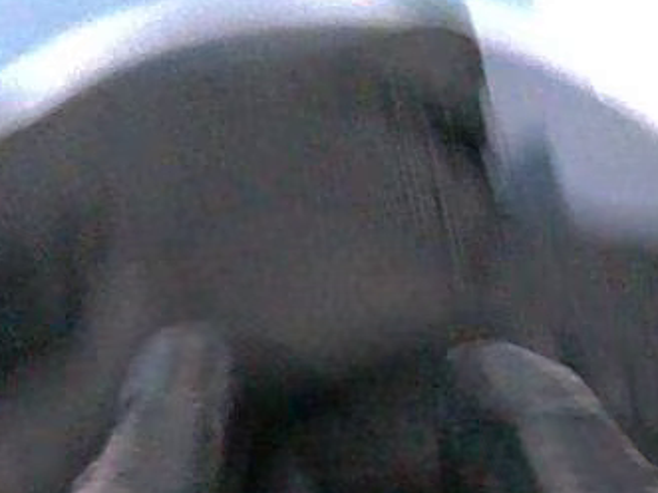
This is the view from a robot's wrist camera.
the surface at <132, 428> depth from viewpoint: 2.9 inches
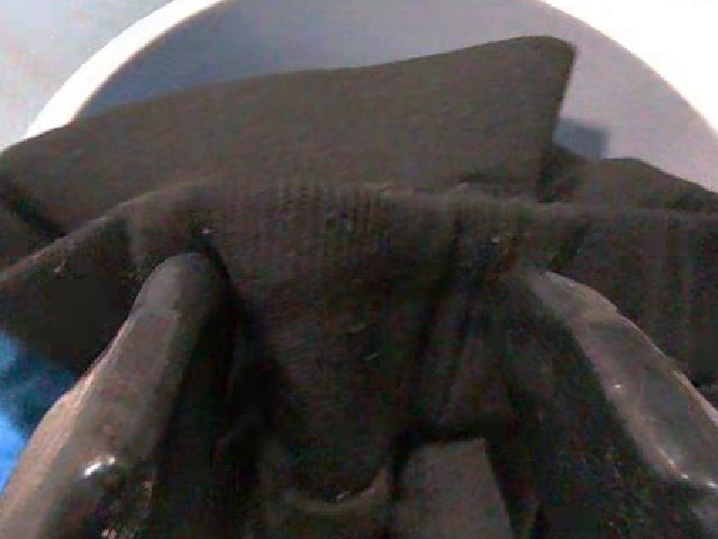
the surface at <249, 245> depth from viewpoint: 3.5 inches
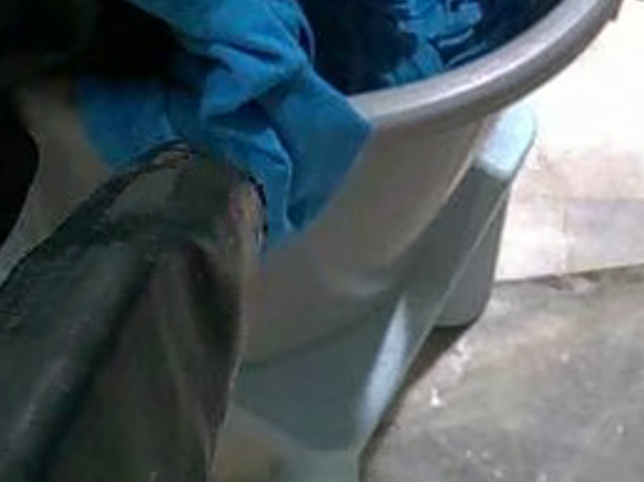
the surface at <247, 108> depth from viewpoint: 11.7 inches
